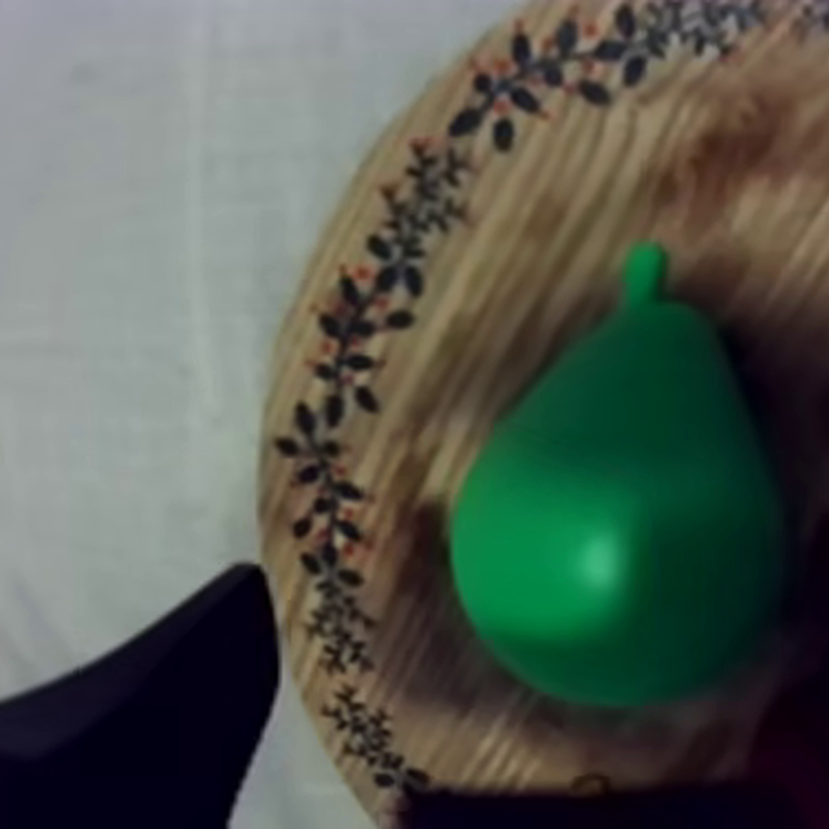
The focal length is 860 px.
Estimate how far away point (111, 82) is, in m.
0.254
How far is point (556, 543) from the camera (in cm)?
15.1
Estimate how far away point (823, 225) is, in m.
0.182
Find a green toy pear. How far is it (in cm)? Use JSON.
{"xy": [618, 534], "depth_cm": 14.8}
